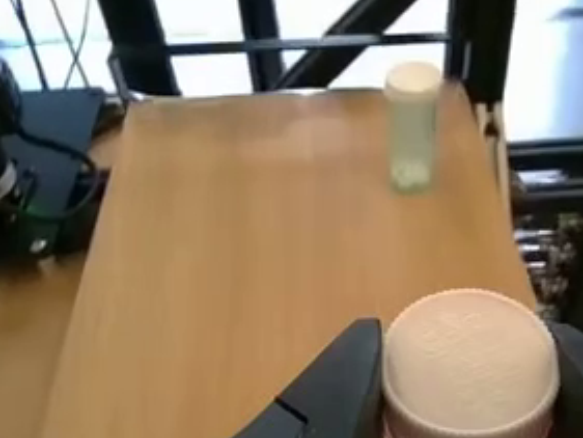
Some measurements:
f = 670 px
1. What distance is the spot at pixel <507, 15> from the camera at in centimeters? Reply in plain English.
Roughly 39.4 cm.
2. What distance is the spot at pixel <11, 30> from the camera at in centimeters? Reply in plain English.
Roughly 257.2 cm.
3. What distance is the spot at pixel <362, 173> from the camera at in centimeters? Reply in plain English.
Roughly 35.1 cm.
4. What distance is the spot at pixel <521, 405> from the camera at in centimeters? Reply in plain English.
Roughly 9.0 cm.
5. What distance is the spot at pixel <202, 405> from the camera at in centimeters? Reply in plain English.
Roughly 26.2 cm.
6. What distance is the spot at pixel <530, 113> from the camera at in centimeters? Reply in plain English.
Roughly 199.3 cm.
